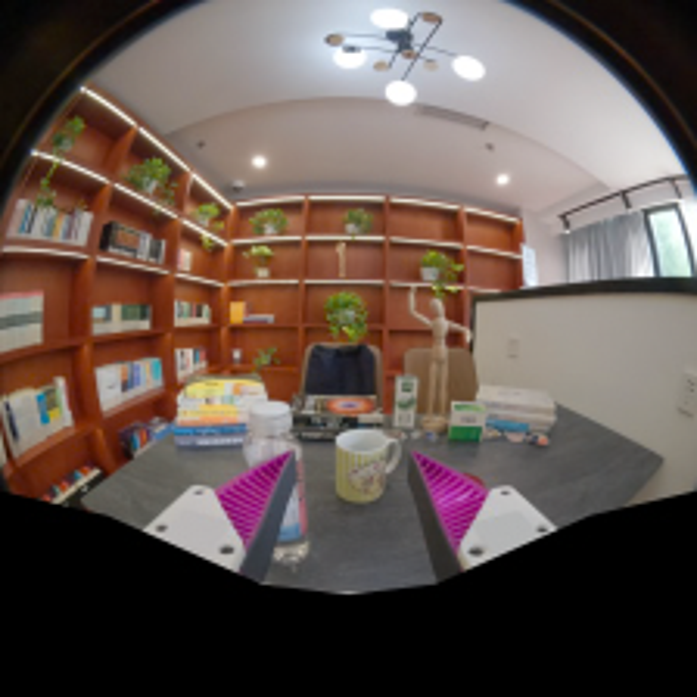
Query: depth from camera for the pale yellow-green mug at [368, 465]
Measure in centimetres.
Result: Close to 35.4 centimetres.
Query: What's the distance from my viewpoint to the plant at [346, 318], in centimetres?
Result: The depth is 249.5 centimetres.
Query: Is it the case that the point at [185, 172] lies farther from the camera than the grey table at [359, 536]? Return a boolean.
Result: true
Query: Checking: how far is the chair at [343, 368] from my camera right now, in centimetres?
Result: Depth: 126.2 centimetres.
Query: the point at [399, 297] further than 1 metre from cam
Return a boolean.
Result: true
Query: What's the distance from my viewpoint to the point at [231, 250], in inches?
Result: Approximately 102.9 inches.
